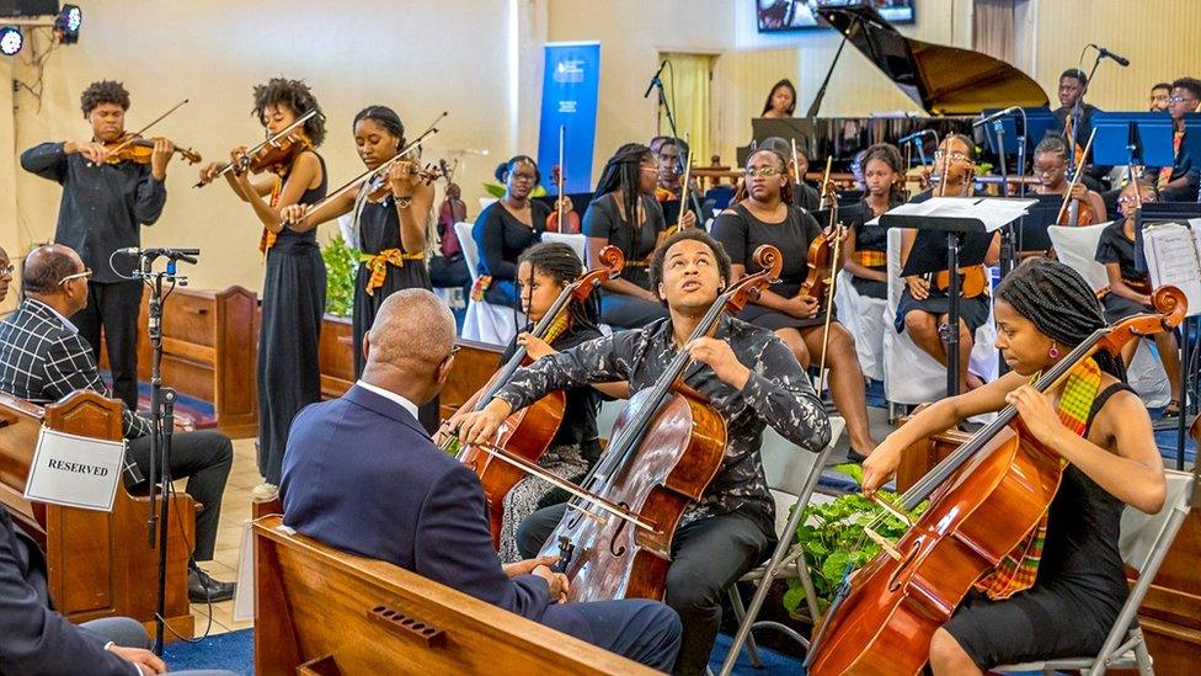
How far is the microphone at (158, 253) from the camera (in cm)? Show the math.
Opposite edges: (113, 252), (199, 256)
Real span across the line of sight ≈ 25.7 cm
Span in the image = √((199 − 113)² + (256 − 252)²) = 86 px
Focal length ≈ 1370 px
Distance from the camera = focal length × real span / span in the image = 1370 × 25.7 / 86 = 409.4 cm
